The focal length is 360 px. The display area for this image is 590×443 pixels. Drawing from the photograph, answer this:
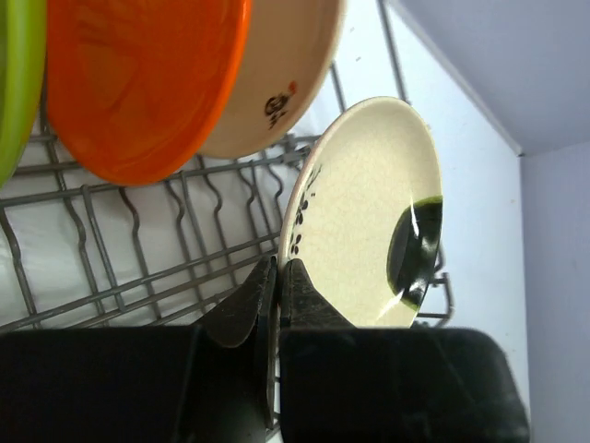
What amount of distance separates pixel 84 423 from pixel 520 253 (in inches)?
31.88

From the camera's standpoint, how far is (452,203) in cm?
51.6

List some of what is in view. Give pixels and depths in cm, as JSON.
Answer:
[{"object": "orange plate", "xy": [138, 83], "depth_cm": 15.1}]

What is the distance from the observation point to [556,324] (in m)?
0.688

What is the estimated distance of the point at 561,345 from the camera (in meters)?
0.672

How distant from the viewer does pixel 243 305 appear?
94 millimetres

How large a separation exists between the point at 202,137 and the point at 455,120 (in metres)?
0.532

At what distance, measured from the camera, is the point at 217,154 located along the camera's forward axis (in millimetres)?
202

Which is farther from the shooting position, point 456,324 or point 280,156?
point 456,324

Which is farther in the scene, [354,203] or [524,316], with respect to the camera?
[524,316]

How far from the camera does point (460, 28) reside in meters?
0.520

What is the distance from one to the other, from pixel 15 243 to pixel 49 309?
0.036 m

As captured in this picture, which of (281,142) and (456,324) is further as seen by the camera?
(456,324)

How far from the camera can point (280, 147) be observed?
0.302 m

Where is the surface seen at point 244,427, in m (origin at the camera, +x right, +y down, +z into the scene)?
(-0.011, 0.042, 0.075)

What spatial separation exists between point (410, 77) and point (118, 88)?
41.6 cm

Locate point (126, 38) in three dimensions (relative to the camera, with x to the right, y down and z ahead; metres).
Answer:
(-0.073, -0.080, 0.152)

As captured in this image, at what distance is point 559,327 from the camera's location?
683mm
